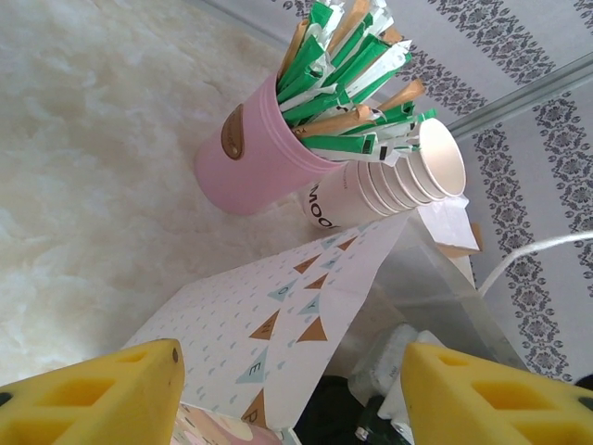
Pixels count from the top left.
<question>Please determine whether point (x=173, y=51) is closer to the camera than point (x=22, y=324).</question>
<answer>Nope.</answer>
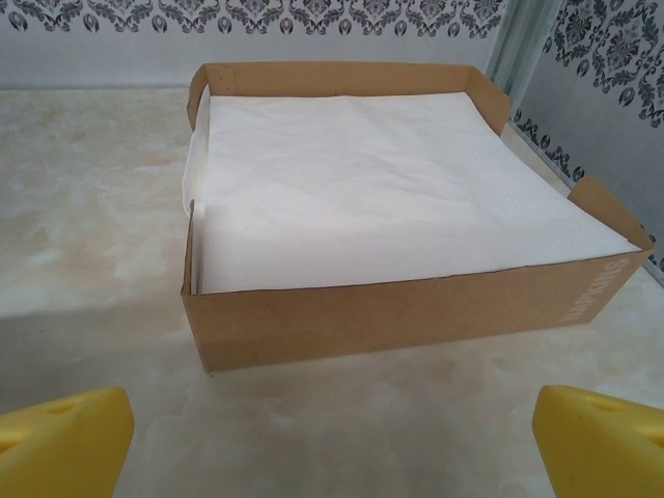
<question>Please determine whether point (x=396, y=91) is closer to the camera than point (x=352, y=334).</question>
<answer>Nope.</answer>
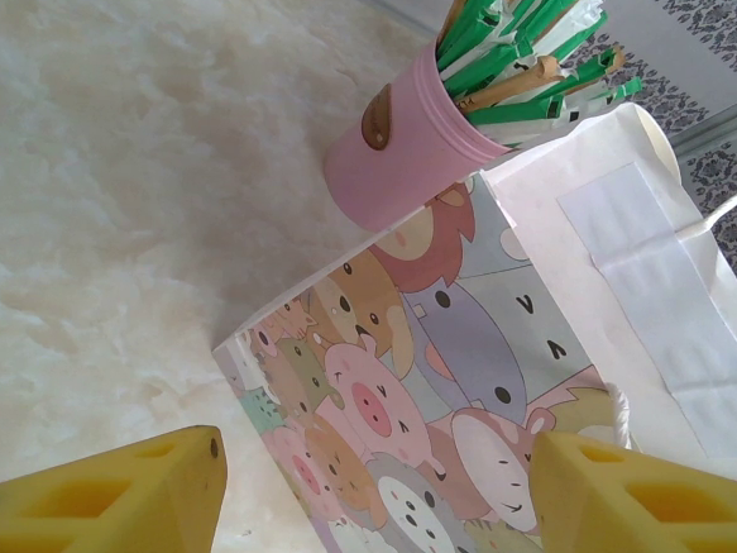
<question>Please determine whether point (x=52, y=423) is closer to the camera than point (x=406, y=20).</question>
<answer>Yep.</answer>
